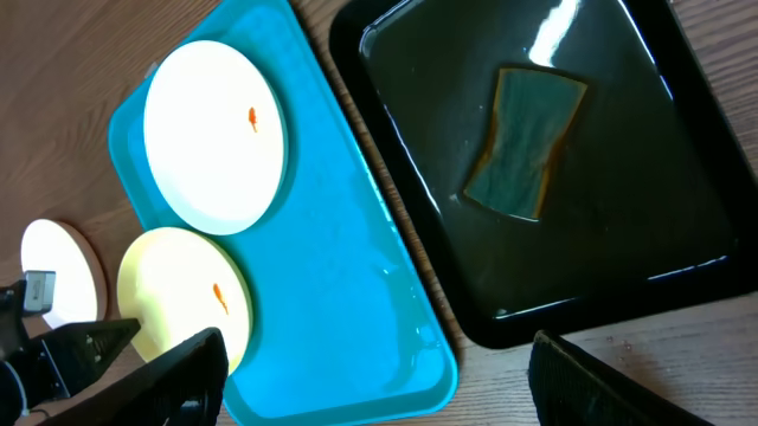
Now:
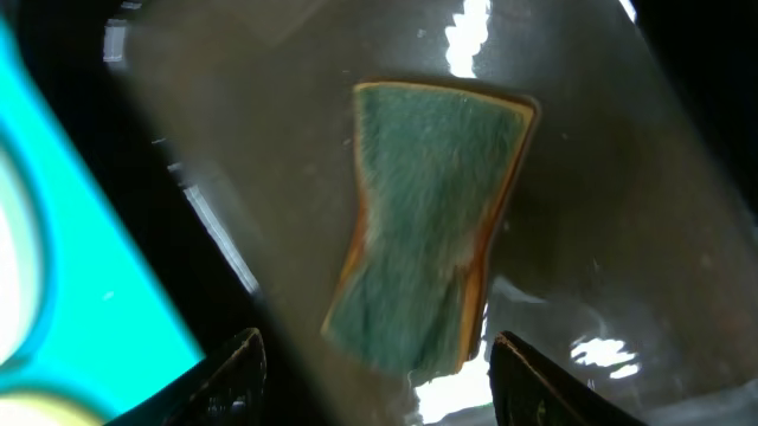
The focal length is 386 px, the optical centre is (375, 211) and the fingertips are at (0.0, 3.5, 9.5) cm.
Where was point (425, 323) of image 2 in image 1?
[521, 187]
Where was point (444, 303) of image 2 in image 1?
[531, 179]
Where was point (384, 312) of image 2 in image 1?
[501, 181]
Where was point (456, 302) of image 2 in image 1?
[537, 179]
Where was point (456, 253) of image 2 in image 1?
[540, 155]
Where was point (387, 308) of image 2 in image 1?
[503, 179]
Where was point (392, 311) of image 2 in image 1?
[505, 180]
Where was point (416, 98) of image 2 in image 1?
[531, 77]
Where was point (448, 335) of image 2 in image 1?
[531, 195]
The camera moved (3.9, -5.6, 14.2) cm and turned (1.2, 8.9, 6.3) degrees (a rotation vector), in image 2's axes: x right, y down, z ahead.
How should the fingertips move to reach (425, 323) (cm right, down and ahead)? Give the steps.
Same point in image 1: (521, 187)
Lens distortion: small
Corrected for the turn = (521, 187) rotated by (-1.2, -8.9, -6.3) degrees = (453, 184)
Shift in y = 184 - 323 = -139 px
Pixels from centre = 184 - 211 = -27 px
Depth = (focal length × move down - pixels from centre × move ahead) / shift = (386 × (-5.6) - (-27) × 14.2) / (-139) = (-2161.6 - (-383.4)) / (-139) = -1778.2 / (-139) = 12.8 cm
Right of the camera = (x - centre x) × depth / focal length = (425 - 375) × 12.8 / 386 = 1.7 cm
Down from the camera = (y - centre y) × depth / focal length = (323 - 211) × 12.8 / 386 = 3.7 cm
Offset = (right, down, depth) - fingertips = (1.7, 3.7, 12.8) - (0.0, 3.5, 9.5) = (1.7, 0.2, 3.3) cm
Between the fingers? no
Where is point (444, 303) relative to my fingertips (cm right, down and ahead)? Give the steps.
Same point in image 1: (531, 179)
Lens distortion: small
Corrected for the turn = (531, 179) rotated by (-1.2, -8.9, -6.3) degrees = (461, 176)
Shift in y = 176 - 303 = -127 px
Pixels from centre = 176 - 211 = -35 px
Depth = (focal length × move down - pixels from centre × move ahead) / shift = (386 × (-5.6) - (-35) × 14.2) / (-127) = (-2161.6 - (-497)) / (-127) = -1664.6 / (-127) = 13.1 cm
Right of the camera = (x - centre x) × depth / focal length = (444 - 375) × 13.1 / 386 = 2.3 cm
Down from the camera = (y - centre y) × depth / focal length = (303 - 211) × 13.1 / 386 = 3.1 cm
Offset = (right, down, depth) - fingertips = (2.3, 3.1, 13.1) - (0.0, 3.5, 9.5) = (2.3, -0.4, 3.6) cm
Between the fingers? no
